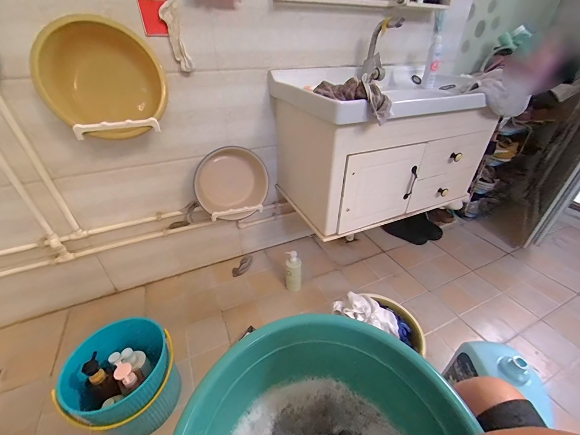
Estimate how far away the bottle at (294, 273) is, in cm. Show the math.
Endpoints: (293, 250), (293, 292)
True size ≈ 19.0 cm
Size in pixels = 292 - 250 = 42 px
Focal length ≈ 260 px
Depth = focal length × true size / size in pixels = 260 × 19.0 / 42 = 117.6 cm
